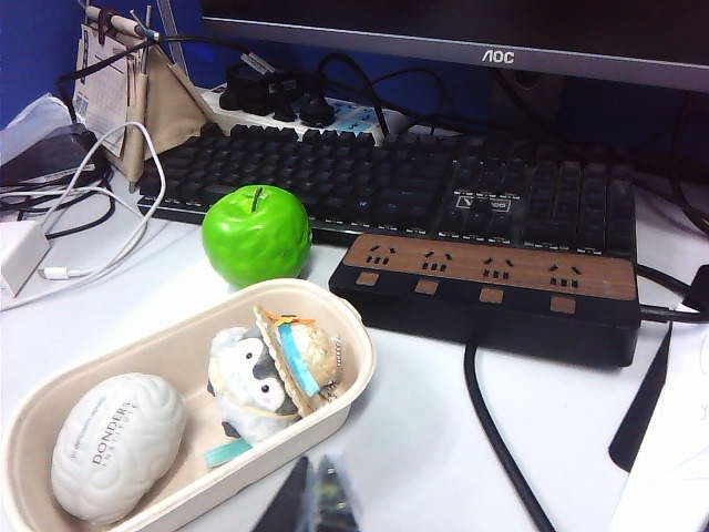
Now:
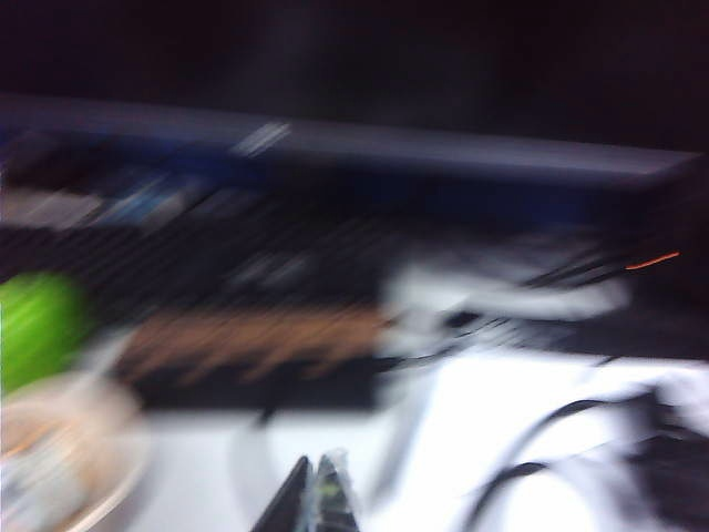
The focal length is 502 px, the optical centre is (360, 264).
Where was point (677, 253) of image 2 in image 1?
out of view
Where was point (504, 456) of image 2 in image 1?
out of view
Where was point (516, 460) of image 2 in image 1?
out of view
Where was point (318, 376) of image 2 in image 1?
[542, 322]
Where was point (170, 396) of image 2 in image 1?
[384, 314]
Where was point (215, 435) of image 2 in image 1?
[422, 361]
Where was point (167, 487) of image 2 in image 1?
[376, 400]
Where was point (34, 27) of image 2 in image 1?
out of view
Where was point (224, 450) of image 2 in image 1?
[431, 378]
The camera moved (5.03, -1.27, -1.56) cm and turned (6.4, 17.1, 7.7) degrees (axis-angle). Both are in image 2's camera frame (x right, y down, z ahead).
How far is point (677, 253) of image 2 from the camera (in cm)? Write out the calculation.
Match in image 1: out of view, so can't triangulate
Estimated depth ≈ 39.3 cm
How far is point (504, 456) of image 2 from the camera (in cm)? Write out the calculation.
Match in image 1: out of view, so can't triangulate
Estimated depth ≈ 32.3 cm
